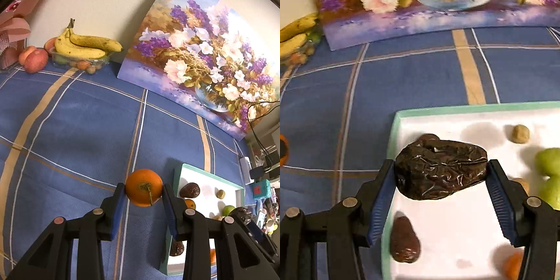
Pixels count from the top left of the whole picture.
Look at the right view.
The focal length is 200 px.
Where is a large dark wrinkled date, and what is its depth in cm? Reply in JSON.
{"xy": [440, 169], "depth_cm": 11.3}
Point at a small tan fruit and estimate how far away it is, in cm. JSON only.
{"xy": [520, 134], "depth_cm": 23.9}
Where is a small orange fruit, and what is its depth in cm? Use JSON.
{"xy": [513, 266], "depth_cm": 14.6}
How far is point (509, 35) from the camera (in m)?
0.387
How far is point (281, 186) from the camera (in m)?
0.232
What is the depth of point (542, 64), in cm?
33.1
